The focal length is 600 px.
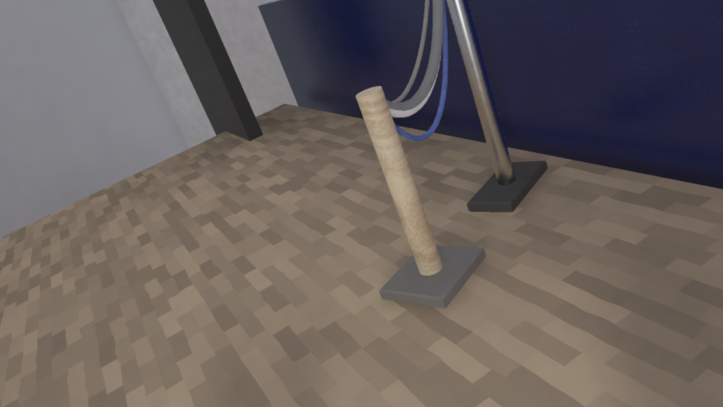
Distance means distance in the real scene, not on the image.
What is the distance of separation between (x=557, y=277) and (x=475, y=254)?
0.323ft

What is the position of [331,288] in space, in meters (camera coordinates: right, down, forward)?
(-0.038, 0.106, 0.750)

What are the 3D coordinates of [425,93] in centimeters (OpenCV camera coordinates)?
(7.1, -12.2, 66.1)

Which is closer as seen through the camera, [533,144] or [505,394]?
[505,394]

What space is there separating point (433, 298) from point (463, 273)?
48 mm

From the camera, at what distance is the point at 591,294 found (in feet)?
1.869

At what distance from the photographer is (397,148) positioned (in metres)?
0.612

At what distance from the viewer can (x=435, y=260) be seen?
0.665 metres

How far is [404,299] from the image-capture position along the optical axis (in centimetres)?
66.0

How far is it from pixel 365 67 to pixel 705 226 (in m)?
0.887

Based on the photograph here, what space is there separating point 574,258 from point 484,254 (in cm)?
10.0

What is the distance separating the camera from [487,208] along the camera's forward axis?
78.0 centimetres

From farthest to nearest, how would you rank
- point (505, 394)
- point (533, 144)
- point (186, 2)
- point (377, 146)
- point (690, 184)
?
point (186, 2), point (533, 144), point (690, 184), point (377, 146), point (505, 394)

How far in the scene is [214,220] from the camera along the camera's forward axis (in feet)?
3.686

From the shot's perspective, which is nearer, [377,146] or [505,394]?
[505,394]

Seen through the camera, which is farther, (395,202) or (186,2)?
(186,2)

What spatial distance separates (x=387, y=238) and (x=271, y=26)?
1.132m

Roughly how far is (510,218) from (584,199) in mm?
90

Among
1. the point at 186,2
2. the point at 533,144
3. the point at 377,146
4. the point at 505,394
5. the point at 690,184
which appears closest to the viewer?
the point at 505,394

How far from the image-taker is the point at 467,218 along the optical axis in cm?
78.8

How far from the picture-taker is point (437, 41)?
2.235ft

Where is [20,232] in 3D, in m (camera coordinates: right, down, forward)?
(-0.885, 0.076, 1.555)

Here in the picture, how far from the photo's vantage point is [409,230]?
0.649 metres
